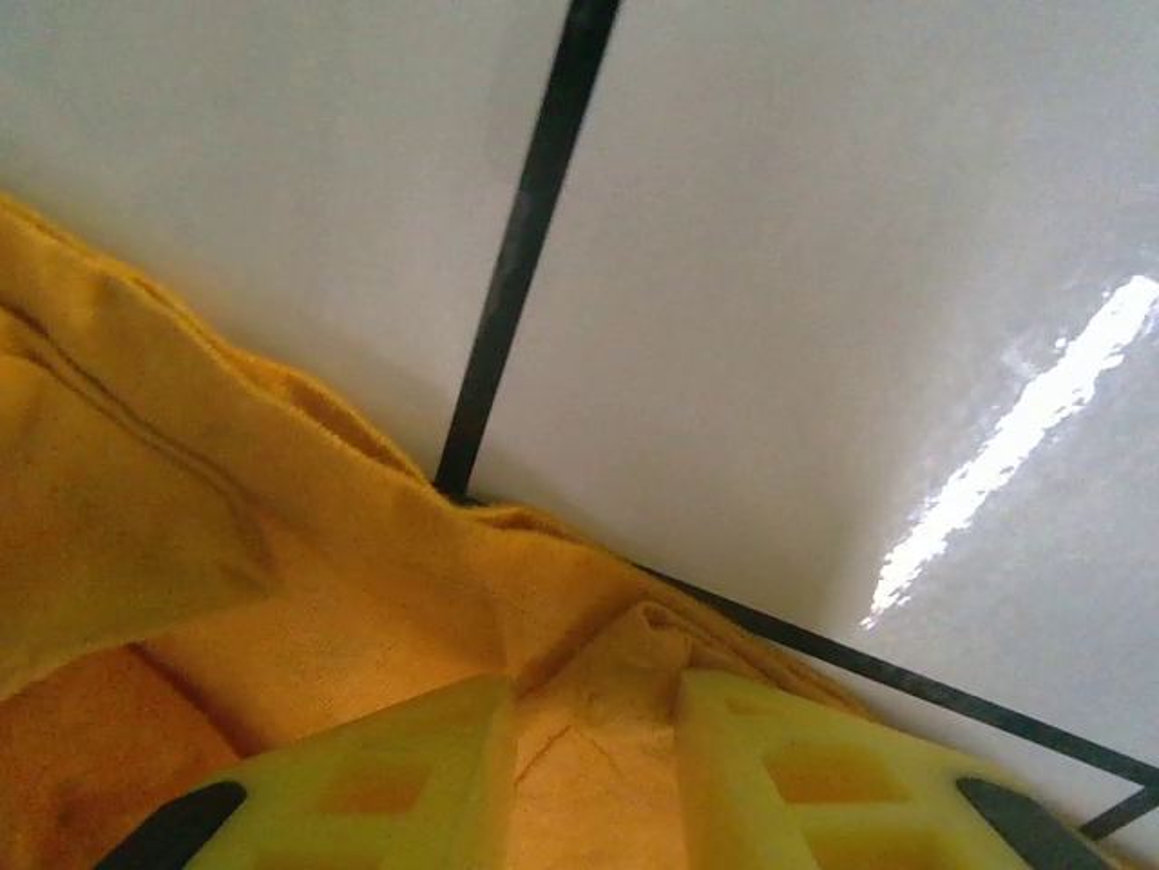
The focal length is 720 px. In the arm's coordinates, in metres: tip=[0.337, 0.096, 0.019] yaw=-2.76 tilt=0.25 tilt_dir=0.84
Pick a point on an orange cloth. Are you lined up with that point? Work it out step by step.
Orange cloth: pixel (207, 512)
Going straight down, the gripper lands at: (594, 706)
Offset right in the picture ≈ -0.050 m
Offset up in the picture ≈ 0.024 m
Picture right, in the arm's axes = (cos(yaw), sin(yaw)) = (cos(-2.76), sin(-2.76)) = (-0.928, -0.372)
Picture up, in the arm's axes = (-sin(yaw), cos(yaw)) = (0.372, -0.928)
Move = offset right × picture right + offset up × picture up = -0.050 × (-0.928, -0.372) + 0.024 × (0.372, -0.928) = (0.055, -0.004) m
Goal = tip + move = (0.337, 0.096) + (0.055, -0.004) = (0.392, 0.092) m
Length of the move = √(0.055² + (-0.004)²) = 0.055 m
Lined up (within 0.02 m)? 0.055 ≥ 0.02, so no
